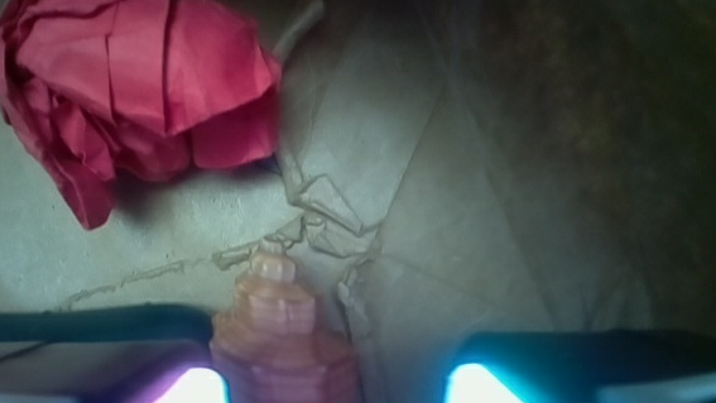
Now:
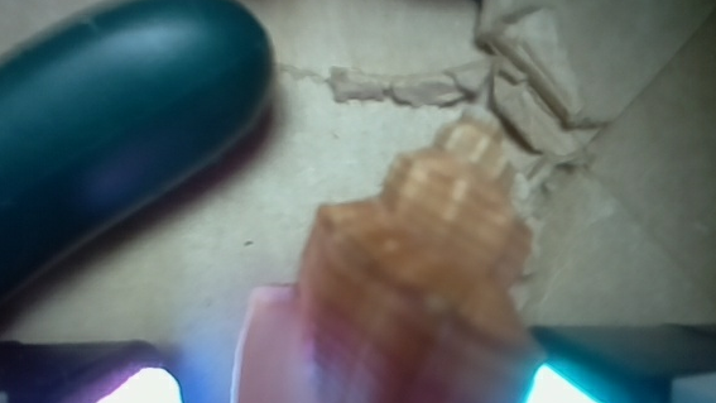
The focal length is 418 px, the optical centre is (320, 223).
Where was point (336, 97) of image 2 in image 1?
[221, 268]
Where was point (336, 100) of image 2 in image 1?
[222, 270]
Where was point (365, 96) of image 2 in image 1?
[238, 261]
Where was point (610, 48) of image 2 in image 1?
[369, 175]
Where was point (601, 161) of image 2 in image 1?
[385, 245]
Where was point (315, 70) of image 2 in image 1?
[202, 257]
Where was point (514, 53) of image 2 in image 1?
[313, 207]
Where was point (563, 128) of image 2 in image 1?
[357, 236]
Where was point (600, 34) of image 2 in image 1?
[361, 169]
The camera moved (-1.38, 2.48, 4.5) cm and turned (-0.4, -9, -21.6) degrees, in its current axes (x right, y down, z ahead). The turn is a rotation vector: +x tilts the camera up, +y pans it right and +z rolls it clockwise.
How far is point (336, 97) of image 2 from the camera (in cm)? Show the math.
In image 1: (221, 268)
Lens distortion: small
With the camera's turn undone = (221, 268) rotated by (0.4, 9, 21.6) degrees = (278, 237)
Parallax in y = 237 - 97 = 140 px
Pixels from centre = 237 - 223 = 14 px
Depth = (focal length * move down - pixels from centre * move ahead) / parallax = (418 * 2.48 - 14 * 4.5) / 140 = (1036.64 - 63) / 140 = 973.64 / 140 = 7.0 cm
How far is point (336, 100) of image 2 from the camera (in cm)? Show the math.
In image 1: (222, 270)
Lens distortion: small
With the camera's turn undone = (222, 270) rotated by (0.4, 9, 21.6) degrees = (278, 240)
Parallax in y = 240 - 100 = 140 px
Pixels from centre = 240 - 223 = 17 px
Depth = (focal length * move down - pixels from centre * move ahead) / parallax = (418 * 2.48 - 17 * 4.5) / 140 = (1036.64 - 76.5) / 140 = 960.14 / 140 = 6.9 cm
